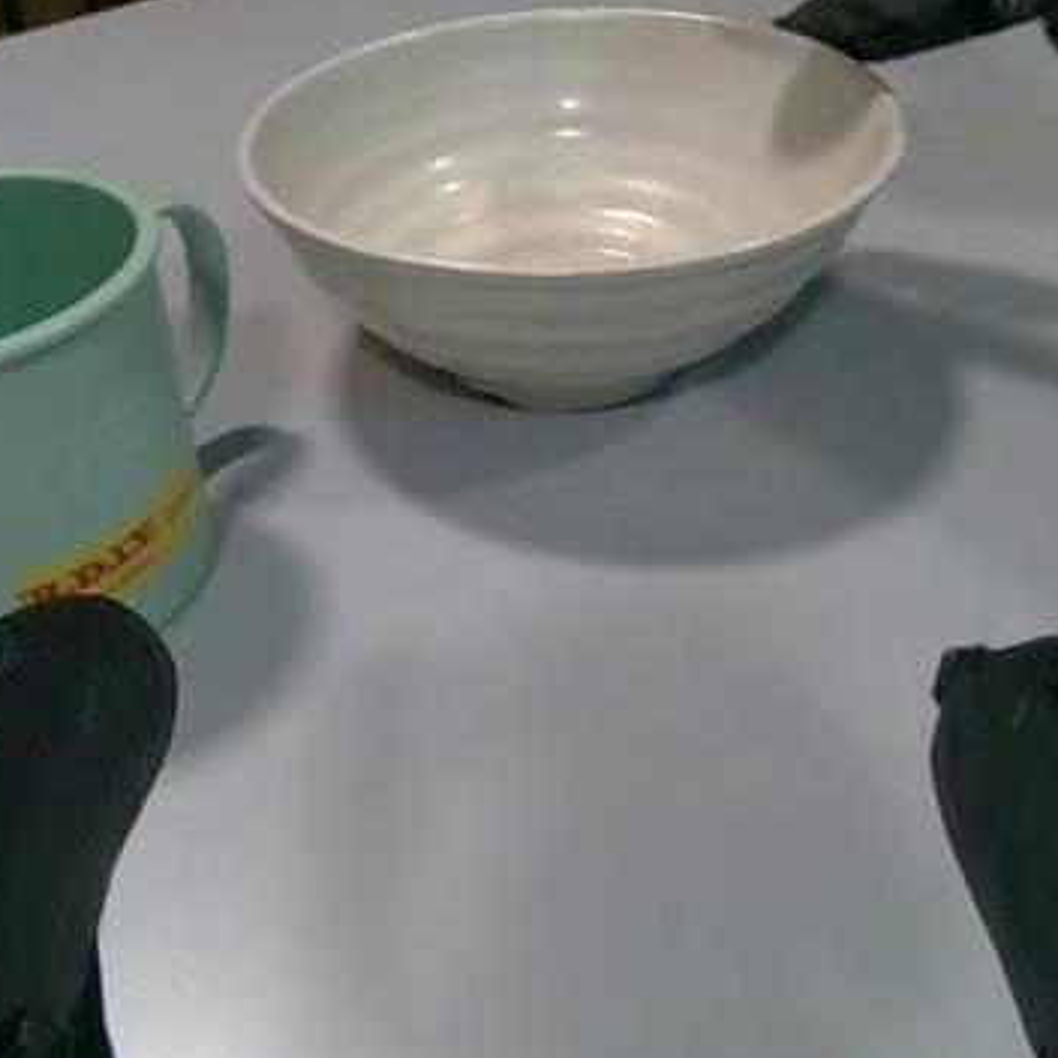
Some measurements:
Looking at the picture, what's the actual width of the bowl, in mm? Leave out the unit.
135
